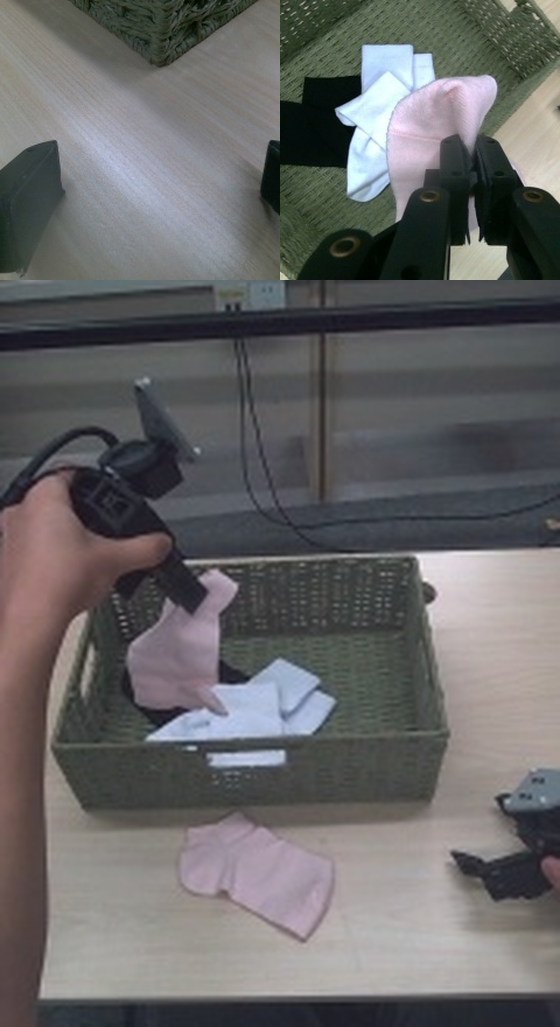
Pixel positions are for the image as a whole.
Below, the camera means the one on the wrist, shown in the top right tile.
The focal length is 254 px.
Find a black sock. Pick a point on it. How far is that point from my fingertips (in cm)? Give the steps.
Where the fingertips would meet: at (465, 156), depth ≈ 11.4 cm
Black sock: at (295, 132), depth ≈ 32.0 cm
Forward = object depth - fingertip depth = 32.0 - 11.4 = 20.6 cm
Right of the fingertips ≈ -19.8 cm
Down from the fingertips ≈ -1.7 cm
Total distance = √(forward² + right² + down²) = √(20.6² + (-19.8)² + (-1.7)²) = 28.6 cm
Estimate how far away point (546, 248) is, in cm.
5.2
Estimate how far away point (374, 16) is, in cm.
36.1
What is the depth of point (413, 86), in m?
0.357
